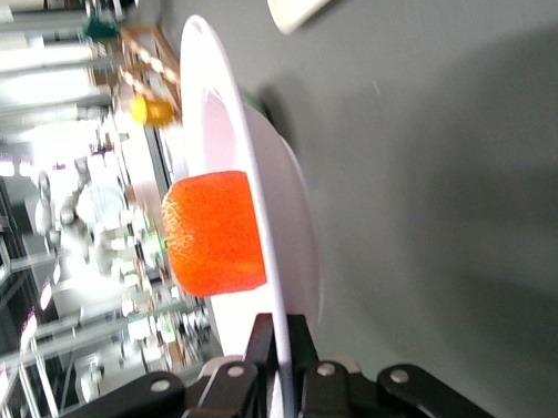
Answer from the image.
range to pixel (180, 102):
1.019 m
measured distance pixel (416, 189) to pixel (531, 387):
0.144 m
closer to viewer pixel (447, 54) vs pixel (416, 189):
pixel (447, 54)
